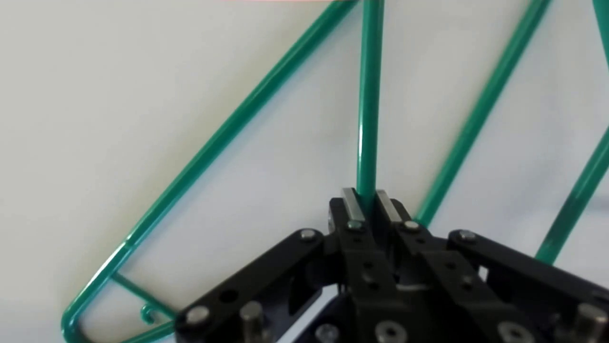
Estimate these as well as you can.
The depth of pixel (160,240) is 194 mm.
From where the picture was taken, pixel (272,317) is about 97 mm away.
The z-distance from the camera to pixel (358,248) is 108 mm.
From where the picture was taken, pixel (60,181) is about 183 mm away.
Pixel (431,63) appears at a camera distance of 168 mm.
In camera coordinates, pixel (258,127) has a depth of 176 mm.
